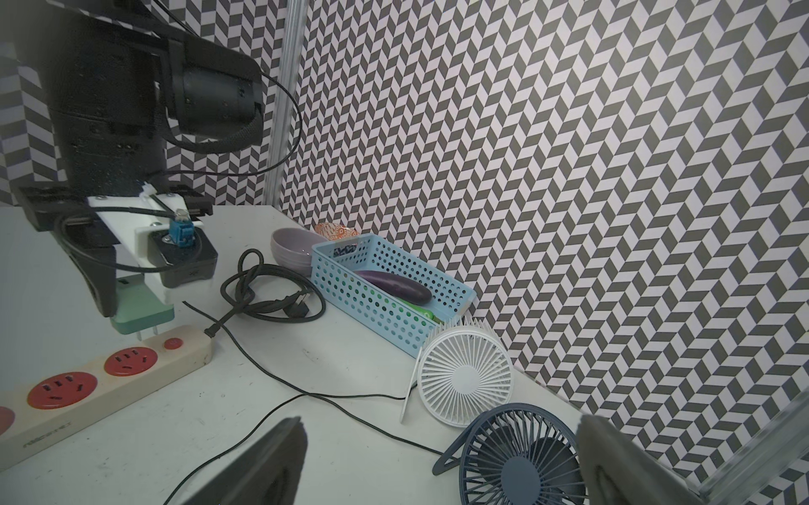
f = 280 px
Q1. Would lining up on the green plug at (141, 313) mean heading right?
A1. No.

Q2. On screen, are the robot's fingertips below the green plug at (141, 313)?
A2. Yes.

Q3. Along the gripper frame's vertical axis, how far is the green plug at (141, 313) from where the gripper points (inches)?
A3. Down 3.1 inches.

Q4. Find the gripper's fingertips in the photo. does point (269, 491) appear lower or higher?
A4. Lower.

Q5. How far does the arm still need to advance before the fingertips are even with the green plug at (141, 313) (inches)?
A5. 6.5 inches.

